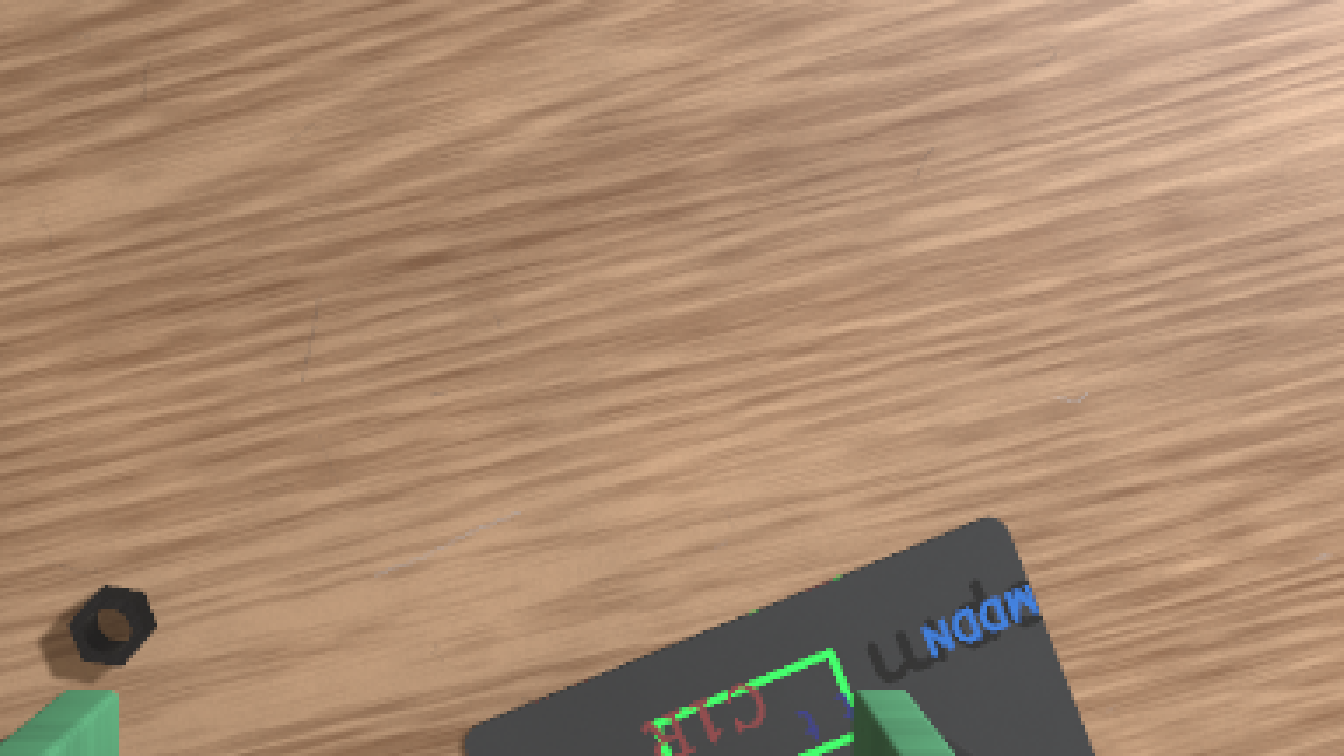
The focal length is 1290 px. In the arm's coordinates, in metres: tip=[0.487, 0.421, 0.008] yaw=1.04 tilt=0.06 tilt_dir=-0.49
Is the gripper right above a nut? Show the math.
Nut: at (103, 645)
Where the gripper would land: (505, 627)
Offset right in the picture ≈ -0.057 m
Offset up in the picture ≈ -0.002 m
Picture right, in the arm's axes = (cos(yaw), sin(yaw)) = (cos(1.04), sin(1.04)) = (0.506, 0.862)
Picture up, in the arm's axes = (-sin(yaw), cos(yaw)) = (-0.862, 0.506)
Move = offset right × picture right + offset up × picture up = -0.057 × (0.506, 0.862) + (-0.002) × (-0.862, 0.506) = (-0.027, -0.050) m
Goal = tip + move = (0.487, 0.421) + (-0.027, -0.050) = (0.460, 0.371) m
Length of the move = √((-0.027)² + (-0.050)²) = 0.057 m
Lined up (within 0.02 m)? 0.057 ≥ 0.02, so no
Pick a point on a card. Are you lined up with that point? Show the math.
Card: at (768, 736)
Where the gripper would land: (505, 627)
Offset right in the picture ≈ 0.039 m
Offset up in the picture ≈ -0.017 m
Picture right, in the arm's axes = (cos(yaw), sin(yaw)) = (cos(1.04), sin(1.04)) = (0.506, 0.862)
Picture up, in the arm's axes = (-sin(yaw), cos(yaw)) = (-0.862, 0.506)
Move = offset right × picture right + offset up × picture up = 0.039 × (0.506, 0.862) + (-0.017) × (-0.862, 0.506) = (0.034, 0.025) m
Goal = tip + move = (0.487, 0.421) + (0.034, 0.025) = (0.521, 0.446) m
Length of the move = √(0.034² + 0.025²) = 0.042 m
Lined up (within 0.02 m)? 0.042 ≥ 0.02, so no
